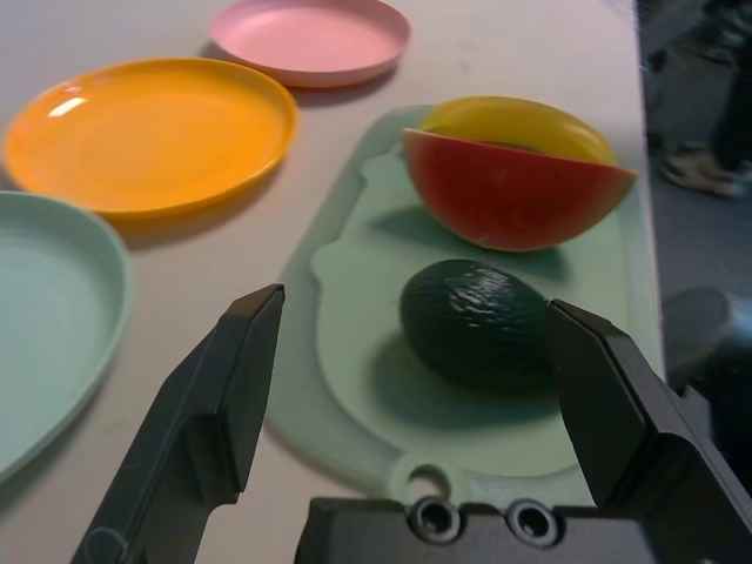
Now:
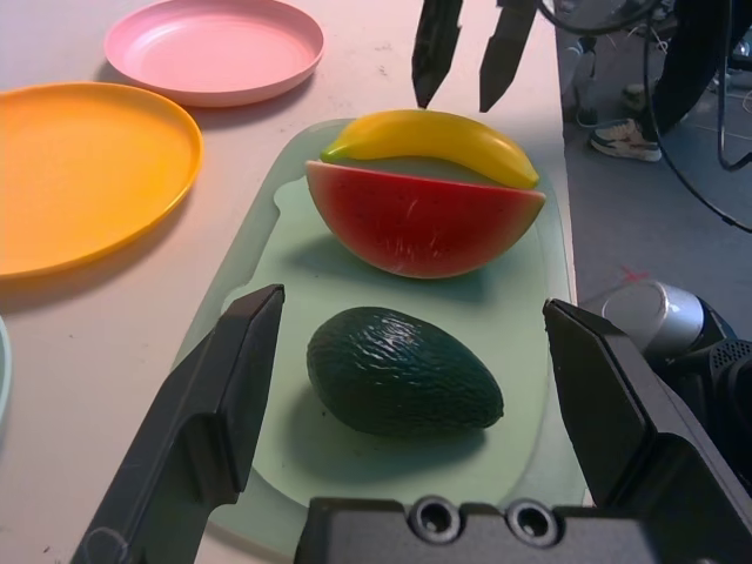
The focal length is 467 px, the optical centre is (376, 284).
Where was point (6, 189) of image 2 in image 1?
[122, 145]
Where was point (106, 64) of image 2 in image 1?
[210, 42]
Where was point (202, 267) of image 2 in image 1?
[293, 225]
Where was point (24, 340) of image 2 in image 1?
[134, 272]
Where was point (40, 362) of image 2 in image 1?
[148, 292]
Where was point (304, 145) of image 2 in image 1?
[389, 125]
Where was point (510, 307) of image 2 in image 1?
[589, 286]
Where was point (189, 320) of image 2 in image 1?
[281, 269]
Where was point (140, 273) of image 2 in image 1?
[237, 225]
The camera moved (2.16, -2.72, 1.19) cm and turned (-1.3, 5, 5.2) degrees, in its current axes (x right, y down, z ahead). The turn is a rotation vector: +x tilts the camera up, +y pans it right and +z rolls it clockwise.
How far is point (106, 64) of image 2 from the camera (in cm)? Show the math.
Match in image 1: (210, 42)
Lens distortion: small
Corrected for the turn = (210, 42) rotated by (1.3, -5, -5.2) degrees = (137, 38)
Shift in x = 137 - 106 = 31 px
Pixels from centre = 137 - 376 = -239 px
Depth = (focal length · move right - pixels from centre · move ahead) / shift = (467 · 2.16 - (-239) · 1.19) / 31 = (1008.72 - (-284.41)) / 31 = 1293.13 / 31 = 41.7 cm
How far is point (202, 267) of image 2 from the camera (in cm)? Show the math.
Match in image 1: (293, 225)
Lens distortion: small
Corrected for the turn = (293, 225) rotated by (1.3, -5, -5.2) degrees = (244, 223)
Shift in y = 223 - 267 = -44 px
Pixels from centre = 223 - 284 = -61 px
Depth = (focal length · move down - pixels from centre · move ahead) / shift = (467 · (-2.72) - (-61) · 1.19) / (-44) = (-1270.24 - (-72.59)) / (-44) = -1197.65 / (-44) = 27.2 cm
